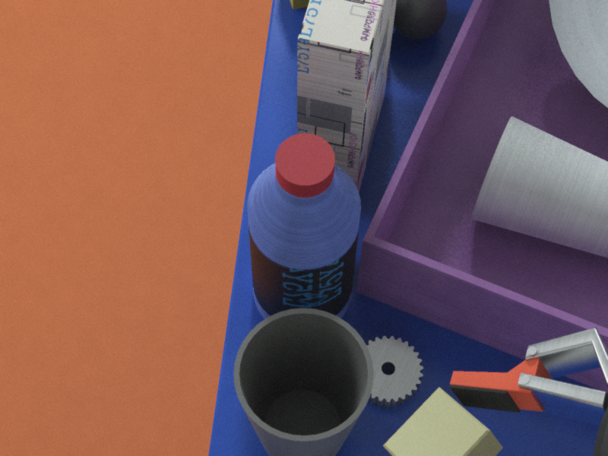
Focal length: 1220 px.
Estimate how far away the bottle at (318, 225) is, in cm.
64.8
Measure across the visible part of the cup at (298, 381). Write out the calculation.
Physical span ~ 7.2 cm
Endpoints: (234, 381), (372, 381)
Span in the image = 372 - 234 = 138 px
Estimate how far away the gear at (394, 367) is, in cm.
75.8
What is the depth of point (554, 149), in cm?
72.9
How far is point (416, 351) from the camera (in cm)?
74.3
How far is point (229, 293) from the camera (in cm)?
168.8
